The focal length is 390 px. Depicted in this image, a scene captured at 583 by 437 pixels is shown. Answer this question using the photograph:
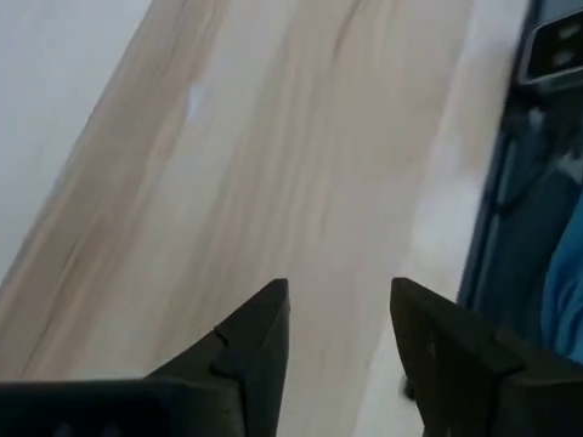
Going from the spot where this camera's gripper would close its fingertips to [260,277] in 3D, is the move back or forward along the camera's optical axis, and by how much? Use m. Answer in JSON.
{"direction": "forward", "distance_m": 0.044}

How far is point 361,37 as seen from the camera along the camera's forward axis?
18.4 centimetres

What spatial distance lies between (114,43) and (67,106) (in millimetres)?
27

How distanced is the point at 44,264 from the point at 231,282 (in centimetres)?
6.0

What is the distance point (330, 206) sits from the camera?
0.560 ft

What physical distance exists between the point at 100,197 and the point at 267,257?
0.063 metres

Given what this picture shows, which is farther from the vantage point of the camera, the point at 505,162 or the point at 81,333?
the point at 505,162

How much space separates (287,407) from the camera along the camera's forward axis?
156mm

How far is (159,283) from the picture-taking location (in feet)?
0.444

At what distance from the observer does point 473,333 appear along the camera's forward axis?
0.070 metres

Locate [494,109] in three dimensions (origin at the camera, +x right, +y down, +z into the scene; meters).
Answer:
(0.122, -0.065, 0.231)

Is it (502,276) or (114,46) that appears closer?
(114,46)

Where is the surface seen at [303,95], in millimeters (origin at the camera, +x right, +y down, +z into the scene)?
(5, -52, 167)

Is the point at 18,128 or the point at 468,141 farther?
the point at 468,141

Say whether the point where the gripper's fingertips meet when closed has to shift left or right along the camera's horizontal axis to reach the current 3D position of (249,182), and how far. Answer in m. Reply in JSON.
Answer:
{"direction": "left", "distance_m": 0.029}

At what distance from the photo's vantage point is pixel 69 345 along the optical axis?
12.2cm

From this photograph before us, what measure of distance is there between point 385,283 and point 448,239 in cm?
4.9

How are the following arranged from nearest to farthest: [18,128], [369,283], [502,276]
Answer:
[18,128], [369,283], [502,276]

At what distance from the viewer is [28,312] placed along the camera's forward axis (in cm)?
11.7

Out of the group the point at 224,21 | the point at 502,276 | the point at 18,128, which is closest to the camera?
the point at 18,128

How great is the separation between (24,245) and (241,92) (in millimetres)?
90

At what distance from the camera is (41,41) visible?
122mm

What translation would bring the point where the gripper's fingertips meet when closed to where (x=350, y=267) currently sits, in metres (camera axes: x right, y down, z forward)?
(0.013, 0.002, 0.065)

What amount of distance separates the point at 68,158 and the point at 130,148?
19 millimetres

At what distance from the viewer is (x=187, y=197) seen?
141mm

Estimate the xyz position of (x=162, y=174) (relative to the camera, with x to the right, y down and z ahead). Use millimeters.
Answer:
(-45, -15, 137)

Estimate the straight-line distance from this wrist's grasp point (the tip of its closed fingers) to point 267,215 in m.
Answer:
0.056
